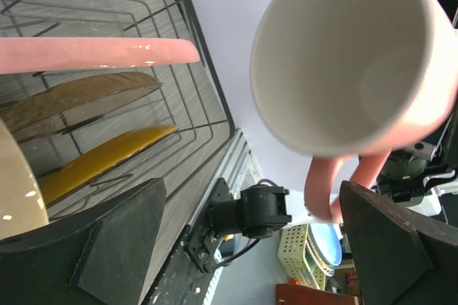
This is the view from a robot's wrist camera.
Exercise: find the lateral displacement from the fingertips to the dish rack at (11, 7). left: 25.2 centimeters
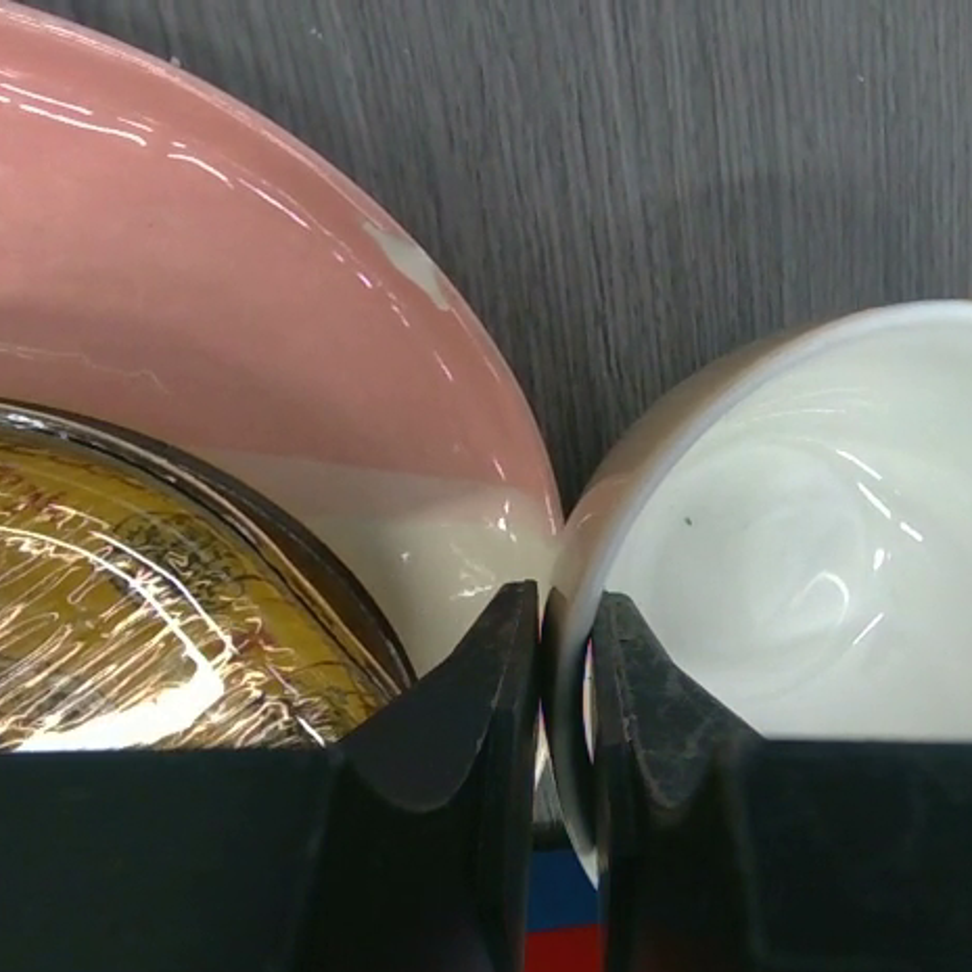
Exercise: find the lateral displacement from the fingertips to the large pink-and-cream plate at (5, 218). left: 8.1 centimeters
